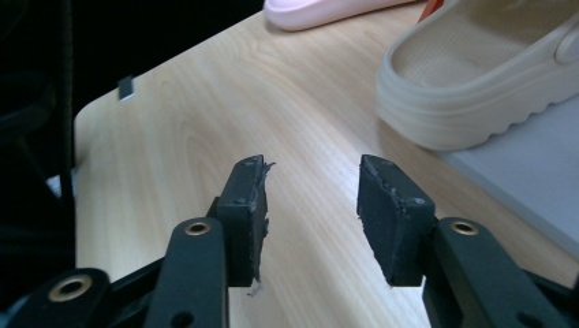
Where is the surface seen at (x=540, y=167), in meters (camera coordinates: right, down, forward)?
(0.156, 0.002, 0.183)

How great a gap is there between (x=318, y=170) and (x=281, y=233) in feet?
0.190

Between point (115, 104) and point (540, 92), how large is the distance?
426 mm

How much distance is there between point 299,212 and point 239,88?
0.174 meters

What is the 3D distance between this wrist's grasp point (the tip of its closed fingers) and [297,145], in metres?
0.147

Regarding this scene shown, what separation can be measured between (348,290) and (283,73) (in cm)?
23.3

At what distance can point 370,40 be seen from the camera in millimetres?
321

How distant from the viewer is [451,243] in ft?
0.207

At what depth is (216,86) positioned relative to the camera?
34.2 cm

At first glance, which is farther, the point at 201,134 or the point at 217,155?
the point at 201,134

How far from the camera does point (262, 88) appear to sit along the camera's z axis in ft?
1.042

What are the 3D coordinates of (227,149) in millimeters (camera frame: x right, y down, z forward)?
(-57, -13, 276)

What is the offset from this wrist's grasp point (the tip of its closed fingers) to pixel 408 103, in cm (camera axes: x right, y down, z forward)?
(6.5, -4.4, 7.0)

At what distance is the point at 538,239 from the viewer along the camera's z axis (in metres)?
0.168

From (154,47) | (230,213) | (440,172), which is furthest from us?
(154,47)

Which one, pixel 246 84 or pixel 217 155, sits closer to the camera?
pixel 217 155

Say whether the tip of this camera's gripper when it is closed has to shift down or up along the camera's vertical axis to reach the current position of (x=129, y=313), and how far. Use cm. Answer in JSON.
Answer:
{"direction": "down", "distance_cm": 2.4}

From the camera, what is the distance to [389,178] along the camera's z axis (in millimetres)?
83

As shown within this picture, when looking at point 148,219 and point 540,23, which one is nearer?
point 540,23

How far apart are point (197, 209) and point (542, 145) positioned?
9.86 inches

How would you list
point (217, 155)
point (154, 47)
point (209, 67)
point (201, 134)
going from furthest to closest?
point (154, 47) > point (209, 67) > point (201, 134) > point (217, 155)

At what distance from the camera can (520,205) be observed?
0.570 ft

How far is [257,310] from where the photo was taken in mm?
185

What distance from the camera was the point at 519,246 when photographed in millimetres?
169

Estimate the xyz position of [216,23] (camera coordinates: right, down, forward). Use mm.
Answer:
(-112, -217, 458)

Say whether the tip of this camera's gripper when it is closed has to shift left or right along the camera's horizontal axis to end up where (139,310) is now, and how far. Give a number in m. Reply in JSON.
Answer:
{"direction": "left", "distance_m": 0.039}

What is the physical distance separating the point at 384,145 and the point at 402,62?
2.49 inches
